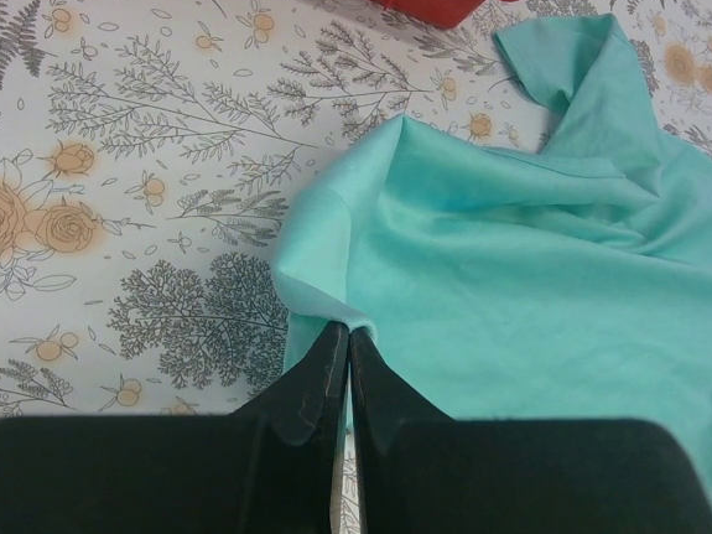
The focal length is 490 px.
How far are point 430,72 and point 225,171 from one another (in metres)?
0.168

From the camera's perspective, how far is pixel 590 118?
37.5cm

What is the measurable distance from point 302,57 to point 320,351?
264 mm

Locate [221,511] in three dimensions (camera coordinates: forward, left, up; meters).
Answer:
(0.029, 0.008, -0.015)

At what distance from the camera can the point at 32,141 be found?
263 mm

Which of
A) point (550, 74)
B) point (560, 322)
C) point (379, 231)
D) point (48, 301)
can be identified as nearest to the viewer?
point (48, 301)

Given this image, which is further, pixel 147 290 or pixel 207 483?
pixel 147 290

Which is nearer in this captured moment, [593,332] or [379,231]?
[379,231]

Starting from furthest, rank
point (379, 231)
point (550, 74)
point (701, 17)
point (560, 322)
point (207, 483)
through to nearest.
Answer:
point (701, 17) > point (550, 74) > point (560, 322) > point (379, 231) > point (207, 483)

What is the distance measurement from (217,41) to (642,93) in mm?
330

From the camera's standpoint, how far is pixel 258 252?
11.77 inches

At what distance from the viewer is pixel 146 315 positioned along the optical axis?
273 millimetres

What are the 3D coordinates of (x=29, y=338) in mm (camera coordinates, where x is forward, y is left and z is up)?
(252, 173, -38)

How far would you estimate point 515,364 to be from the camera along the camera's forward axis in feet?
1.151

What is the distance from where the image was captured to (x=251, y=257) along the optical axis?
29.7cm

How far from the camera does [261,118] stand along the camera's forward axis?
30.8 cm

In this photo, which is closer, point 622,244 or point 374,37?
point 374,37

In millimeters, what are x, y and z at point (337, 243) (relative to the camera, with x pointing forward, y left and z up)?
(215, 8, 10)

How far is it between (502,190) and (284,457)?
0.303 metres

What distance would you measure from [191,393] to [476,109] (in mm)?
280

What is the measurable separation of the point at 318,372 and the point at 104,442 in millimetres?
68

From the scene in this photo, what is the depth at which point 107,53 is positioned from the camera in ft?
0.921

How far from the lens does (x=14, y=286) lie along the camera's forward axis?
252mm
